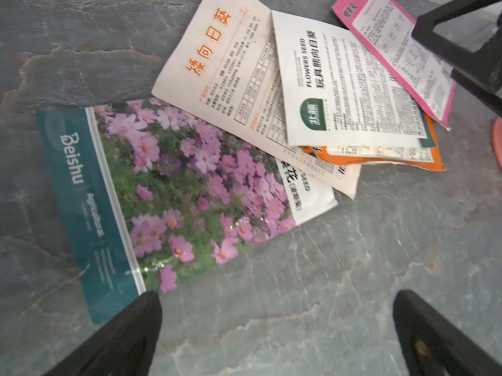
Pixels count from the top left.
In this camera frame, is the pink packet @ column 373, row 15 above or below where the gripper is pointing, i.e. should it move up or down? Use a full sentence. -> The gripper, to aim squarely at the pink packet @ column 373, row 15, must move in the image up.
How far forward of the tool tip is the green packet @ column 172, row 195, along the tool axis? Round it. Use a full sentence. -> In the pointing direction, the distance still to close between the jaws and the green packet @ column 172, row 195 is 7 centimeters.
Does the TCP fall short of the pink packet @ column 373, row 15 after 30 centimeters along its heading? -> Nope
How big is the sideways gap from the hand to the pink packet @ column 373, row 15, and which way? Round it. Use a full sentence. -> Measured sideways from the fingers, the position of the pink packet @ column 373, row 15 is 11 centimeters right.
Is the green packet @ column 172, row 195 sitting left or right of the fingertips? Use a full sentence. -> The side of the gripper that the green packet @ column 172, row 195 is on is the left.
